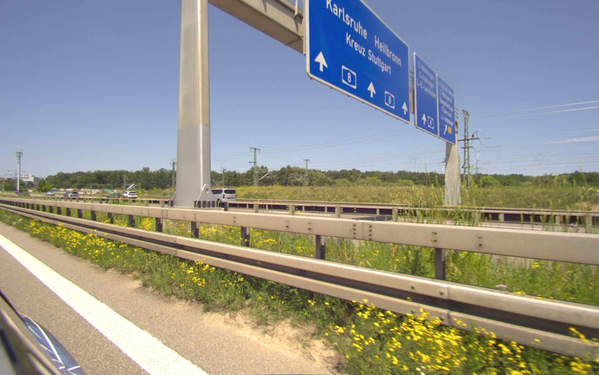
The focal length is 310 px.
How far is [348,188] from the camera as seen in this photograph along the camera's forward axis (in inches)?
1577

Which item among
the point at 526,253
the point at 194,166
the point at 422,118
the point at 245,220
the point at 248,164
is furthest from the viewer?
the point at 248,164

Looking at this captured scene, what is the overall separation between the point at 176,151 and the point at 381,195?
29259 millimetres

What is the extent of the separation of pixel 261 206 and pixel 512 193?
27.7 meters

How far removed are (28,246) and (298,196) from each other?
33217 mm

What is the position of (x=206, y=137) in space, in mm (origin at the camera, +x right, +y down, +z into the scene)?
(-2192, -1170, 7718)

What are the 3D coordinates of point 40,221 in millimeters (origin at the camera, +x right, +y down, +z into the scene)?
(-9297, 1251, 11375)

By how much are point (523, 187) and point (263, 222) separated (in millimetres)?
29784

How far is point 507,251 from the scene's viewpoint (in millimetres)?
2208

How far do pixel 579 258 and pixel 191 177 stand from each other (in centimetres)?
722

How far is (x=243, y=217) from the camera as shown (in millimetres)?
8501

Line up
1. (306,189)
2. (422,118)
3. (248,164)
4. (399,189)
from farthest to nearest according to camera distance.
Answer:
(248,164) → (306,189) → (399,189) → (422,118)

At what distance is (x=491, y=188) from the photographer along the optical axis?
2908 cm

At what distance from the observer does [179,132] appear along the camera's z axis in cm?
814

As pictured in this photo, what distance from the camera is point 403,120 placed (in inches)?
649

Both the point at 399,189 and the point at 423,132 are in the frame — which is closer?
the point at 423,132

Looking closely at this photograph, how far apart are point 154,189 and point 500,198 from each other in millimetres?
66939

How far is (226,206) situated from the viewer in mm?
34584

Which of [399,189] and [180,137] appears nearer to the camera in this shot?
[180,137]

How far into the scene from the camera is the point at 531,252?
219 centimetres

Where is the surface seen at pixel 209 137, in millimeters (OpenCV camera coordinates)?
(-2146, -1193, 7856)

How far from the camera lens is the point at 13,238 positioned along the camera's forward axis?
1052cm

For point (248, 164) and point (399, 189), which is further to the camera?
point (248, 164)
